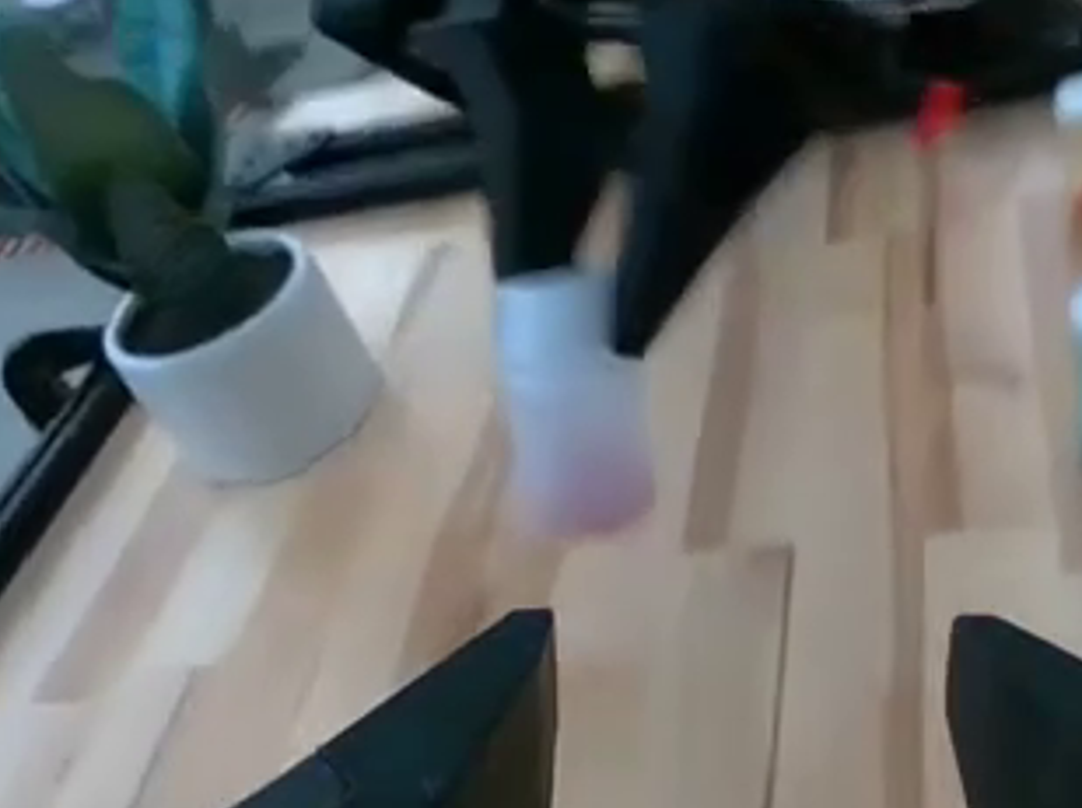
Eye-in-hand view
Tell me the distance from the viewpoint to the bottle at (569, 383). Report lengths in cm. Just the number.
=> 25.9
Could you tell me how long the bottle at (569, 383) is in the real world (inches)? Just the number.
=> 2.4
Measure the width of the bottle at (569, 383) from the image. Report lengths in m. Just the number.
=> 0.032
